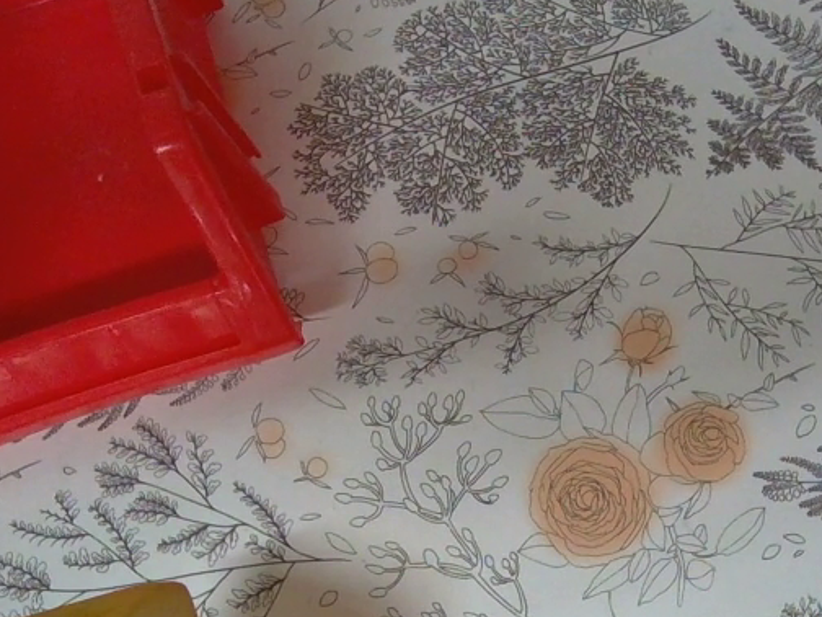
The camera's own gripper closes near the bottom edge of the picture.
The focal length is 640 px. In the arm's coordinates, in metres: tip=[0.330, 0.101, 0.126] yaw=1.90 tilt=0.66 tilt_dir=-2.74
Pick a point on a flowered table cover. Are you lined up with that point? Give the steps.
Flowered table cover: pixel (645, 257)
Where the gripper would land if lowered vertically: (530, 557)
Offset right in the picture ≈ 0.041 m
Offset up in the picture ≈ 0.099 m
Picture right, in the arm's axes = (cos(yaw), sin(yaw)) = (cos(1.90), sin(1.90)) = (-0.323, 0.946)
Picture up, in the arm's axes = (-sin(yaw), cos(yaw)) = (-0.946, -0.323)
Move = offset right · picture right + offset up · picture up = 0.041 · (-0.323, 0.946) + 0.099 · (-0.946, -0.323) = (-0.107, 0.007) m
New position = tip + move = (0.330, 0.101) + (-0.107, 0.007) = (0.223, 0.108) m
Length of the move = √((-0.107)² + 0.007²) = 0.107 m
Lined up (within 0.02 m)? 0.107 ≥ 0.02, so no
